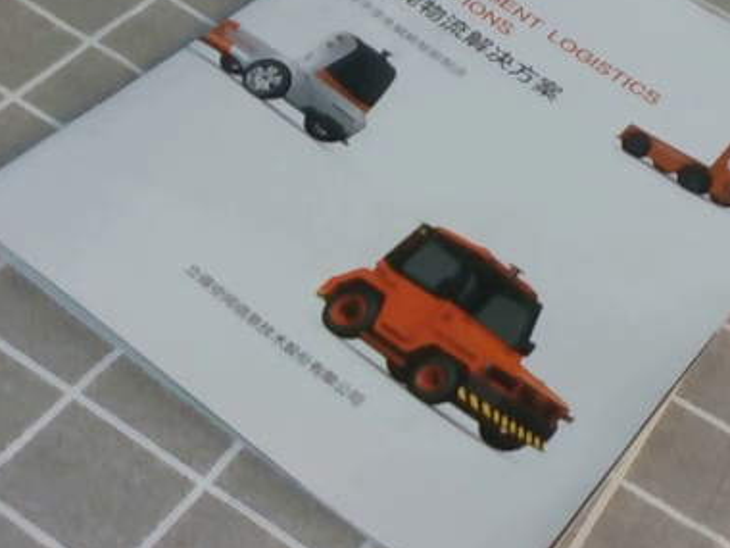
farther from camera: the surface at (565, 523) than the book near (450, 214)?
=> no
How much distance lies between the book near (450, 214) and the surface at (100, 191), point to point, in centimeters?
=> 12.1
depth of the surface at (100, 191)
(in centimeters)
=> 39.6
Depth of the surface at (559, 45) from the viewer, in centimeters?
=> 48.3
What's the depth to the surface at (212, 81), in centimeters?
=> 43.4
Estimate how far the surface at (212, 81) lies from the surface at (559, 45) in the physical scene. (in centimeters)
=> 14.6
